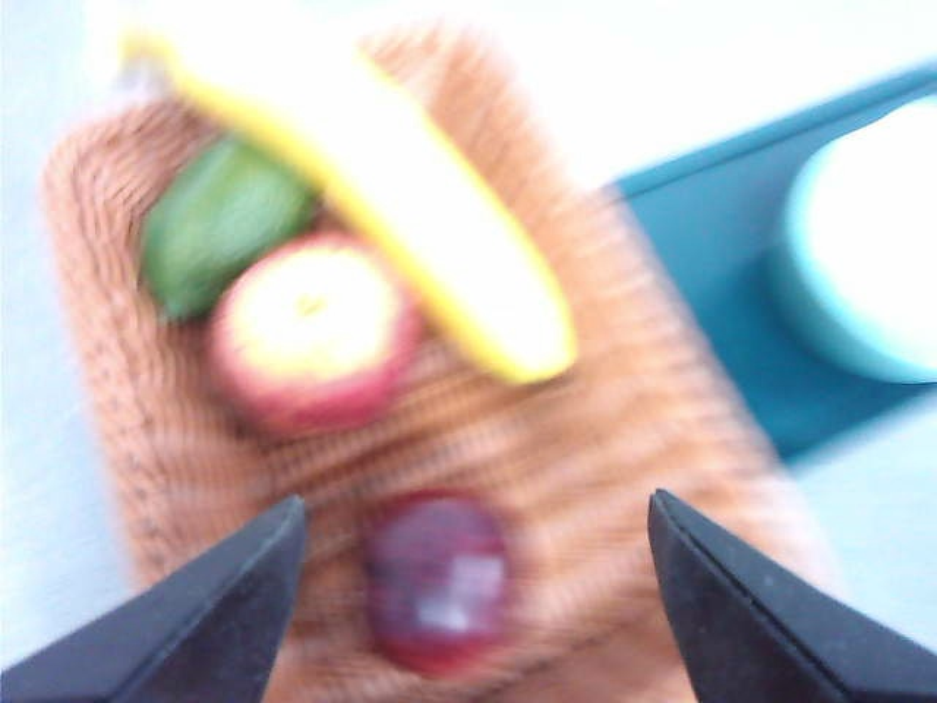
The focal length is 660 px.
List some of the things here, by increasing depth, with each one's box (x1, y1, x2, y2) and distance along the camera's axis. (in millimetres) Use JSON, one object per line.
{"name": "red apple", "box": [208, 231, 420, 436], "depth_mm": 226}
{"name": "yellow banana", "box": [124, 21, 577, 384], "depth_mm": 254}
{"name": "green avocado", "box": [142, 136, 318, 321], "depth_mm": 260}
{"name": "brown wicker basket", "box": [45, 26, 811, 703], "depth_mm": 283}
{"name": "white cup", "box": [773, 95, 937, 382], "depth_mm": 313}
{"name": "teal tray", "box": [618, 63, 937, 458], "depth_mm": 345}

